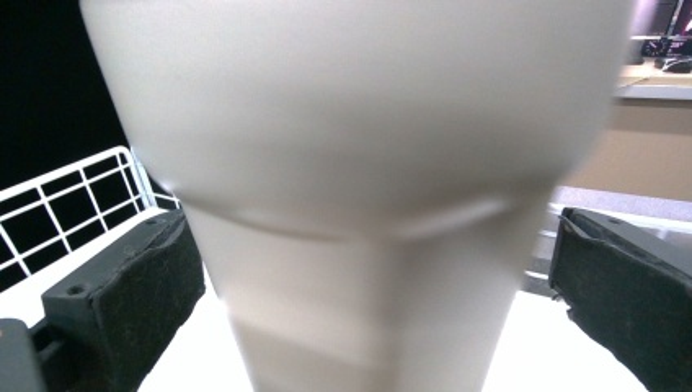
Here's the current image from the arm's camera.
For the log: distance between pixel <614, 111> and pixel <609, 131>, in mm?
68 mm.

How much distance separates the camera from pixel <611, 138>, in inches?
48.6 in.

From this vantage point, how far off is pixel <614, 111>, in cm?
119.5 cm.

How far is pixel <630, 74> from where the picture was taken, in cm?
118.2 cm.

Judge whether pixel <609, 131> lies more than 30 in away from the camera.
Yep.

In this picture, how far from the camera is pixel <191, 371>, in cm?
15.0 cm.

